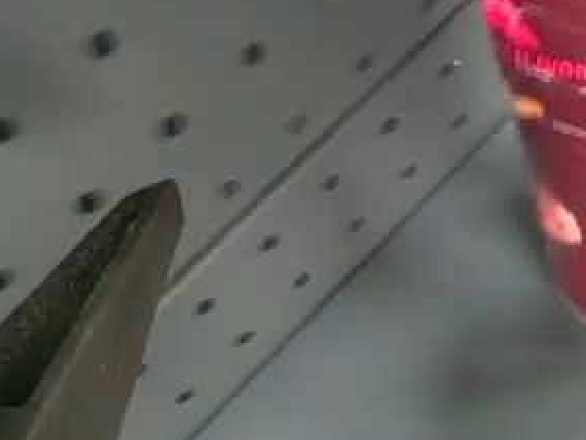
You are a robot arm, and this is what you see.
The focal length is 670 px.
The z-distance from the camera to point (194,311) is 19.3 cm.
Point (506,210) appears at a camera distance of 21.7 cm.
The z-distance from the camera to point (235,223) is 18.7 cm.
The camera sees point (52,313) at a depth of 9.8 cm.
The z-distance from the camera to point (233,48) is 15.8 cm.
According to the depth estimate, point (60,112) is 14.4 cm from the camera.
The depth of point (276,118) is 17.5 cm.
